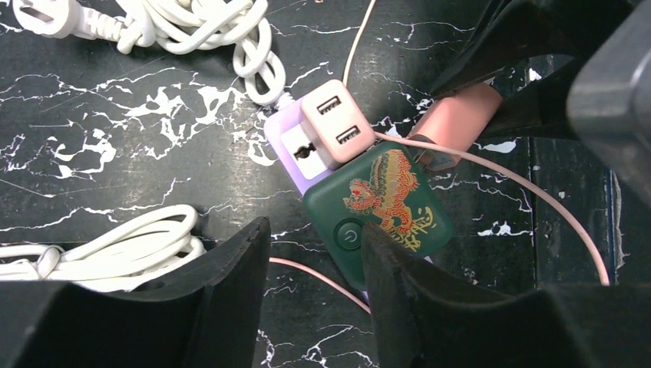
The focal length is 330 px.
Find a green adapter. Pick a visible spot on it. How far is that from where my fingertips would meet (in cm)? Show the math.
Where the fingertips would meet: at (314, 226), depth ≈ 14.9 cm
Green adapter: at (376, 191), depth ≈ 15.2 cm
Ahead = object depth - fingertip depth = 15.2 - 14.9 = 0.3 cm
Right of the fingertips ≈ 2.8 cm
Down from the fingertips ≈ -1.6 cm
Total distance = √(ahead² + right² + down²) = √(0.3² + 2.8² + (-1.6)²) = 3.2 cm
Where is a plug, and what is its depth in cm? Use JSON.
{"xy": [338, 128], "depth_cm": 16.8}
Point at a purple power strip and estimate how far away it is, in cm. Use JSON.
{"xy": [308, 172], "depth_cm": 21.0}
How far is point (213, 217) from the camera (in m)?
0.234
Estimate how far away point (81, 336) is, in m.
0.037
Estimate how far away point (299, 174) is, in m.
0.210
